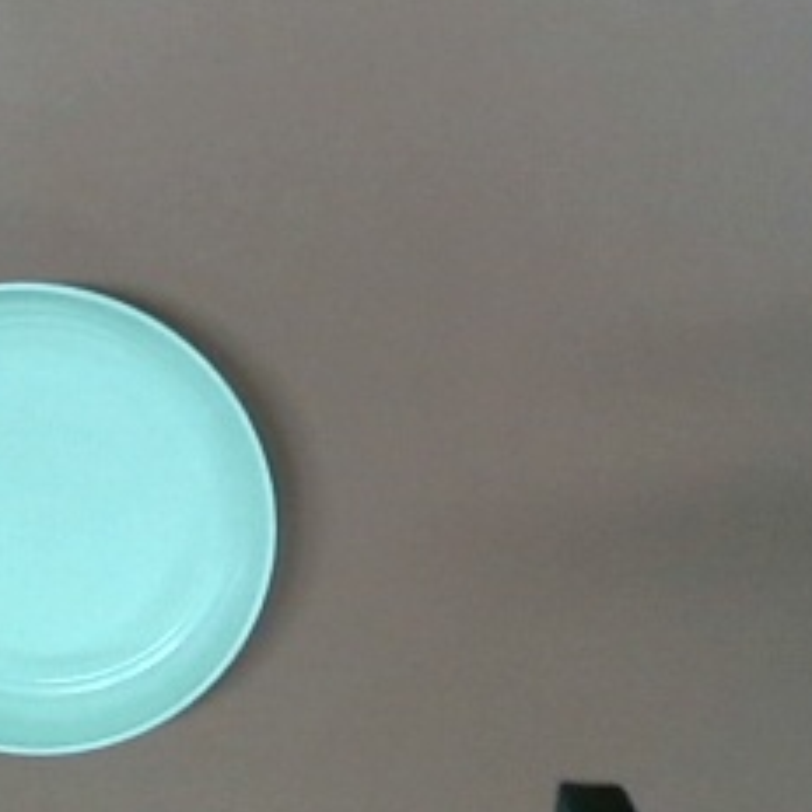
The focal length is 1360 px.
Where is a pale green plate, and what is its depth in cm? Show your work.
Position in the image: (36, 519)
Opposite edges: (31, 285), (31, 754)
Span in pixels = 754 - 285 = 469 px
Actual span: about 19.9 cm
Depth = focal length * actual span / span in pixels = 1360 * 19.9 / 469 = 57.7 cm
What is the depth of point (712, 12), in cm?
53.4
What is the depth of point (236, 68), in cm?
54.1
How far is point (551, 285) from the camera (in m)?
0.553
